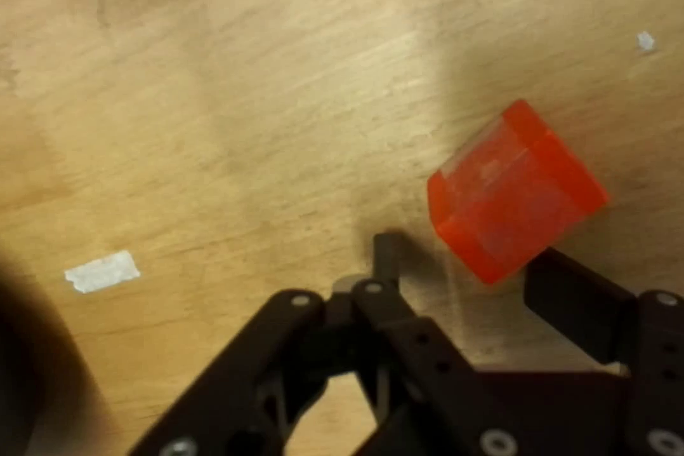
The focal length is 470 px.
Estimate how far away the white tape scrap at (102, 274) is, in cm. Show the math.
Real size ≈ 1.4 cm
Edges: (97, 259), (107, 288)
Apparent size = sqrt((107 - 97)^2 + (288 - 259)^2) = 31 px
Depth = focal length * real size / apparent size = 470 * 1.4 / 31 = 21.2 cm
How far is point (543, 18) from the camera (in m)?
0.133
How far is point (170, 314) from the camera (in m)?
0.208
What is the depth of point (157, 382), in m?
0.226
